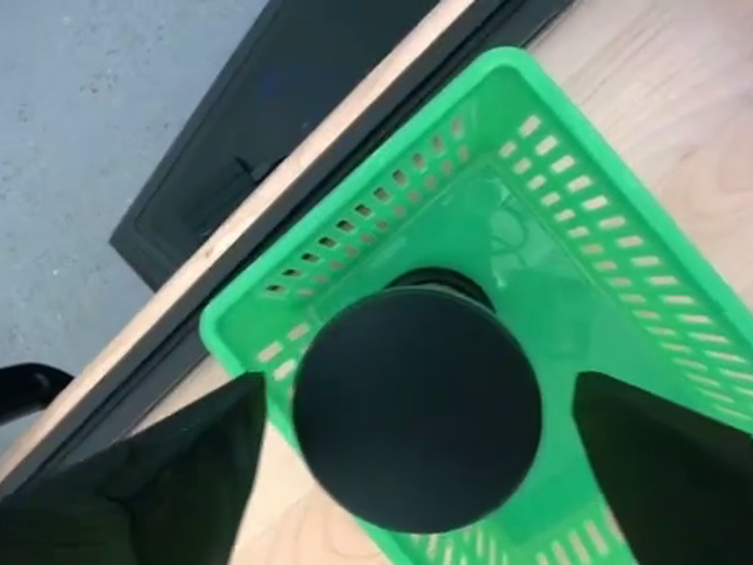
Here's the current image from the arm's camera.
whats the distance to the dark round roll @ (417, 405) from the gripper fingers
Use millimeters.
Roughly 13 mm.
